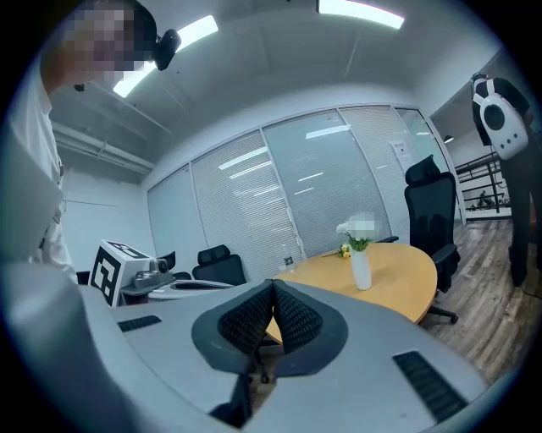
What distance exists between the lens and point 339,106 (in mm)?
1348

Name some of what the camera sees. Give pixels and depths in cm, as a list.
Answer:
- vase (360, 267): 44.0 cm

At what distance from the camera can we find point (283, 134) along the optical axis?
1437 millimetres

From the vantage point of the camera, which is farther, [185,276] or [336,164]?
[336,164]

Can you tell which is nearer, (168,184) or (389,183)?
(389,183)

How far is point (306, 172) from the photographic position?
1378 millimetres

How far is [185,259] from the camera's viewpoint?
4.961 feet

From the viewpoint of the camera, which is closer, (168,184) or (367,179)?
(367,179)

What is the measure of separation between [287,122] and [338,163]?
0.844 metres

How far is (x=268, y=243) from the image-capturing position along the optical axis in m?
1.384

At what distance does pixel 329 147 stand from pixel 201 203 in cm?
174.8

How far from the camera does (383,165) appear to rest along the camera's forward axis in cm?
125.4

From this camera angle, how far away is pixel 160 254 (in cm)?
158.8

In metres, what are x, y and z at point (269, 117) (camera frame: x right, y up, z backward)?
(-0.039, 1.340, -1.469)

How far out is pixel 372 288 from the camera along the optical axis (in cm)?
41.4

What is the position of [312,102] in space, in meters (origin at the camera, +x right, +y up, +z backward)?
(0.556, 1.607, -1.409)

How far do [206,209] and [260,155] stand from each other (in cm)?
95.0

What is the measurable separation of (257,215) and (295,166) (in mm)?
710
